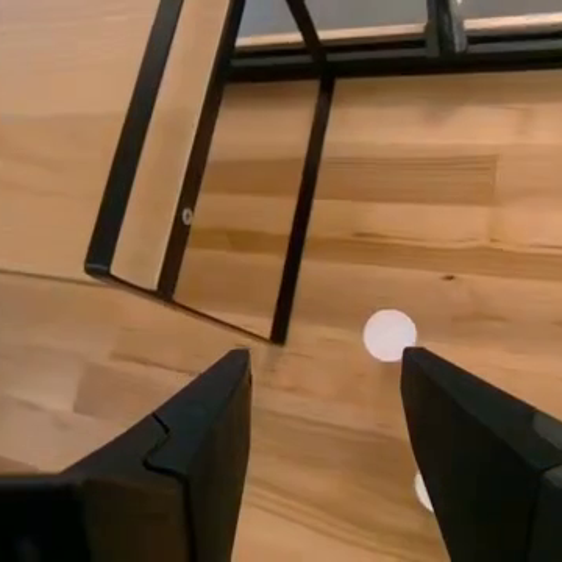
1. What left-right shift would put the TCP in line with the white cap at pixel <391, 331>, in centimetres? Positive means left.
-4.1
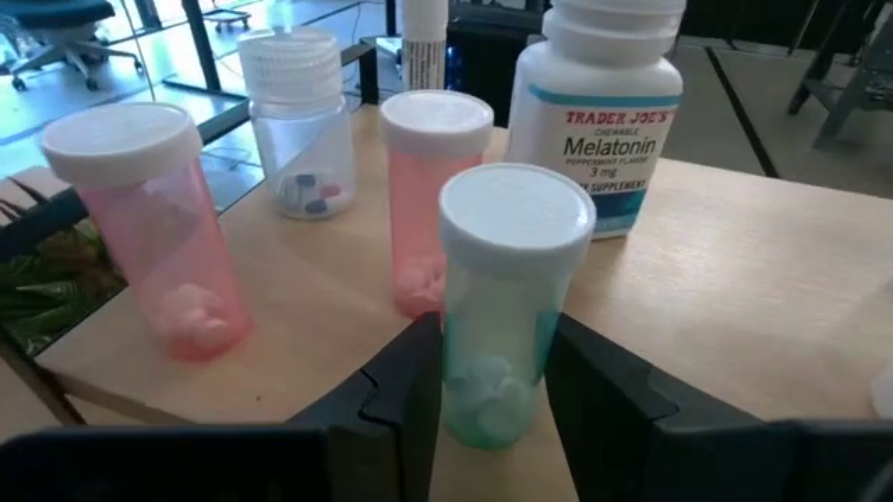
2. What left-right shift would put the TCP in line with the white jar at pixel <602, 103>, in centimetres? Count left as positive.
-3.2
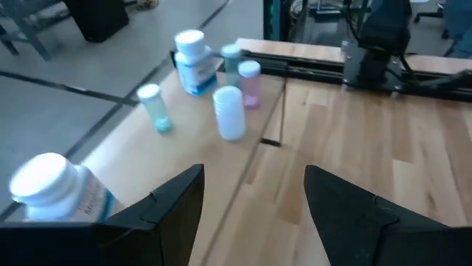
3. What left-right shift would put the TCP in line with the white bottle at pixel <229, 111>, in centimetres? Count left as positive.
2.0
